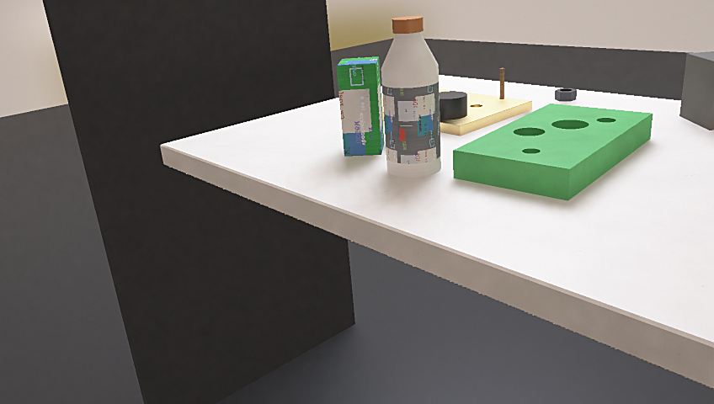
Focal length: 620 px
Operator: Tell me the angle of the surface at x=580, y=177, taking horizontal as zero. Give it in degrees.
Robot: 90
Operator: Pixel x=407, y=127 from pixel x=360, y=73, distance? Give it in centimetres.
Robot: 10.5
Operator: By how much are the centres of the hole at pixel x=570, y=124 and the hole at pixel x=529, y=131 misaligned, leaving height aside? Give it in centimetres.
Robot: 5.1
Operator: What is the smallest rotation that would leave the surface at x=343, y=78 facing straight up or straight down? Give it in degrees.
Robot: 90
